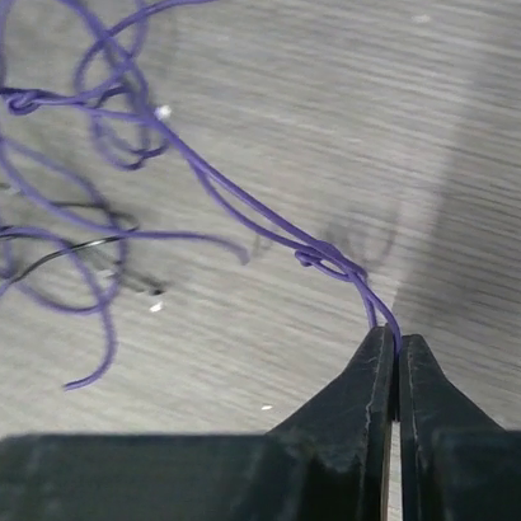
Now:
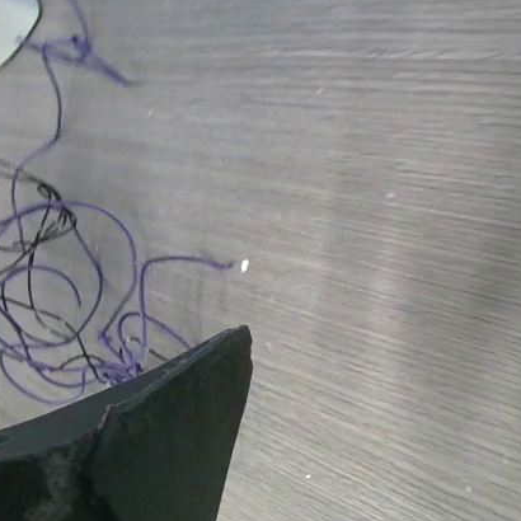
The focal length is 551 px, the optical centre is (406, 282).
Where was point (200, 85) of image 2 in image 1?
out of view
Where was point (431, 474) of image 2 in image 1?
hidden
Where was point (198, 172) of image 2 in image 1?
out of view
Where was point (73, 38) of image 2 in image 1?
out of view
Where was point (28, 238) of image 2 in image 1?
out of view
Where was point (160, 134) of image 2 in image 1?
out of view
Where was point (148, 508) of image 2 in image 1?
on the gripper
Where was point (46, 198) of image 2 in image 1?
out of view
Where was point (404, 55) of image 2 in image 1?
out of view
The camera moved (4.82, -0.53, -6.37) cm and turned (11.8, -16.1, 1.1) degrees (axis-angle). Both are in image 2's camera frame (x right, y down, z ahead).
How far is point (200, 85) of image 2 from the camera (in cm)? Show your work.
Match in image 1: out of view, so can't triangulate
Depth by eye ≈ 25.0 cm
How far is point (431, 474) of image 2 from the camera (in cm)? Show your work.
Match in image 1: hidden, so can't triangulate
Depth by eye ≈ 20.7 cm
